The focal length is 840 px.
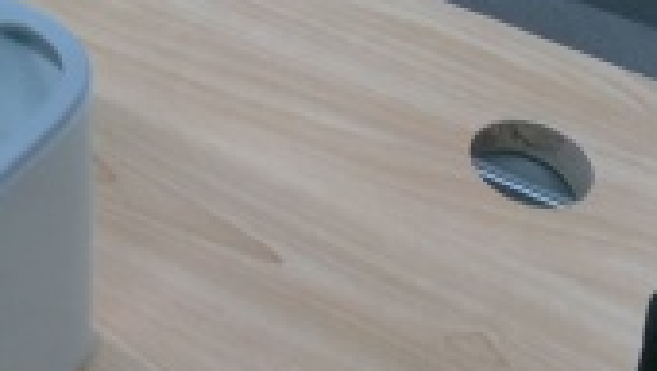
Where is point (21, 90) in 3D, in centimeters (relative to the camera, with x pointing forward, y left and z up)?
(20.2, 7.6, 2.4)

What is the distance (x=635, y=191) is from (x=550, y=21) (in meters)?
1.186

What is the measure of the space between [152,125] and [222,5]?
3.46 inches

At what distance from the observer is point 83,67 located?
0.181 m

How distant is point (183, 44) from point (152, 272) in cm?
12.7

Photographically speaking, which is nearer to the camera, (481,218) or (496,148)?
(481,218)

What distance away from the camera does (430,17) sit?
418 millimetres

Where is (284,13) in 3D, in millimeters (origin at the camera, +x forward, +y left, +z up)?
(401, 22, 79)

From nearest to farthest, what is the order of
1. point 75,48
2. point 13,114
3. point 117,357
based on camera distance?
point 75,48
point 13,114
point 117,357

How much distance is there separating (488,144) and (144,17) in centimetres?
16.2

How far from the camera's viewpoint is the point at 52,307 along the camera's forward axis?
21.0 centimetres

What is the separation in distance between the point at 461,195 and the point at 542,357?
0.074m

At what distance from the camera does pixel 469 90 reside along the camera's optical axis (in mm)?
385

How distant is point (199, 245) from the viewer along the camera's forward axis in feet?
0.982

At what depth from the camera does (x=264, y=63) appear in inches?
14.74

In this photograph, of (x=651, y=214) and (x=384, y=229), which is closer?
(x=384, y=229)

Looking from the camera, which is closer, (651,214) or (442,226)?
(442,226)

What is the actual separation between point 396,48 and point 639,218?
0.126 metres

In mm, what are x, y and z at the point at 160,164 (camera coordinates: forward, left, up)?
(323, 66, 8)

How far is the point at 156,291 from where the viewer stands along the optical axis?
0.924 feet

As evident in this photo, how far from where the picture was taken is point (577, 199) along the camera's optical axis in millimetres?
363

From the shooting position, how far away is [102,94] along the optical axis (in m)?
0.344

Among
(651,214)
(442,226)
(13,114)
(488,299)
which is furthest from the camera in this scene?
(651,214)
